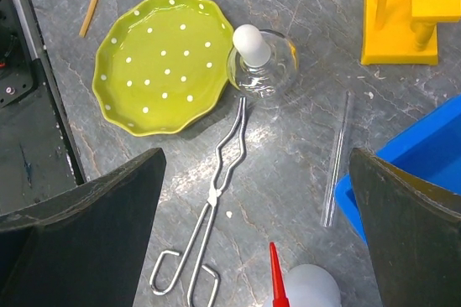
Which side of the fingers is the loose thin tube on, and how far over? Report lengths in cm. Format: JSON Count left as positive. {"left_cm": -8.5}
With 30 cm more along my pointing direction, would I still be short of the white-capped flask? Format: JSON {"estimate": false}
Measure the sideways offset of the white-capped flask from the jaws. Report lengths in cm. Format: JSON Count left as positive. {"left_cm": -0.3}
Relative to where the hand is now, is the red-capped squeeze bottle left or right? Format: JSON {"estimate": "right"}
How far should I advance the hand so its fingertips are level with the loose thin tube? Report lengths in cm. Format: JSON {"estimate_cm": 10.8}
